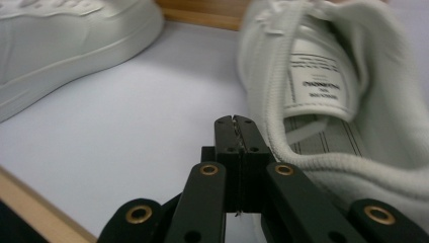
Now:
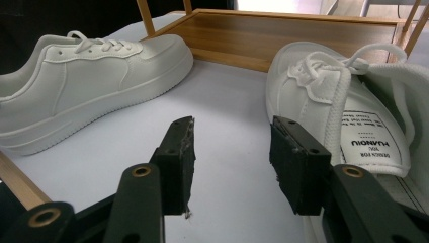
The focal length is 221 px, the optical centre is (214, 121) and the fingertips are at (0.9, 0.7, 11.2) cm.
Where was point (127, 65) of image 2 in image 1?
[87, 24]
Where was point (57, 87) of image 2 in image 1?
[2, 49]
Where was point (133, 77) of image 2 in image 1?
[95, 38]
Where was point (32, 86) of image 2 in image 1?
out of view
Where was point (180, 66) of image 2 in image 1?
[149, 26]
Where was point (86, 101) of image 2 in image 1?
[43, 67]
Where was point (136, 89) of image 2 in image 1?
[101, 52]
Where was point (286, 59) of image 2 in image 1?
[256, 8]
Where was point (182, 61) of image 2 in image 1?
[151, 20]
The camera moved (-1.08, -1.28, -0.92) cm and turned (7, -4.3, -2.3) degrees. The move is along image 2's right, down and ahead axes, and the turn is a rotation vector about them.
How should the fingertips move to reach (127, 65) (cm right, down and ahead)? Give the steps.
Same point in image 1: (87, 24)
Lens distortion: small
Corrected for the turn = (87, 24) rotated by (-7, 4.3, 2.3) degrees = (116, 53)
Disparity in y = 53 - 65 = -12 px
Pixels from centre = 53 - 121 = -68 px
Depth = (focal length * move down - pixels from centre * move ahead) / disparity = (221 * (-1.28) - (-68) * (-0.92)) / (-12) = (-282.88 - 62.56) / (-12) = -345.44 / (-12) = 28.8 cm
Right of the camera = (x - centre x) * depth / focal length = (127 - 214) * 28.8 / 221 = -11.3 cm
Down from the camera = (y - centre y) * depth / focal length = (65 - 121) * 28.8 / 221 = -7.3 cm
From the fingertips = (right, down, depth) - fingertips = (-11.3, -7.3, 28.8) - (0.9, 0.7, 11.2) = (-12.2, -8.0, 17.6) cm
Between the fingers? no
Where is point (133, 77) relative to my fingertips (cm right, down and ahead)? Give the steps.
Same point in image 1: (95, 38)
Lens distortion: small
Corrected for the turn = (95, 38) rotated by (-7, 4.3, 2.3) degrees = (122, 66)
Disparity in x = 122 - 133 = -11 px
Pixels from centre = 122 - 214 = -92 px
Depth = (focal length * move right - pixels from centre * move ahead) / disparity = (221 * (-1.08) - (-92) * (-0.92)) / (-11) = (-238.68 - 84.64) / (-11) = -323.32 / (-11) = 29.4 cm
Right of the camera = (x - centre x) * depth / focal length = (133 - 214) * 29.4 / 221 = -10.8 cm
Down from the camera = (y - centre y) * depth / focal length = (77 - 121) * 29.4 / 221 = -5.9 cm
From the fingertips = (right, down, depth) - fingertips = (-10.8, -5.9, 29.4) - (0.9, 0.7, 11.2) = (-11.7, -6.6, 18.2) cm
Between the fingers? no
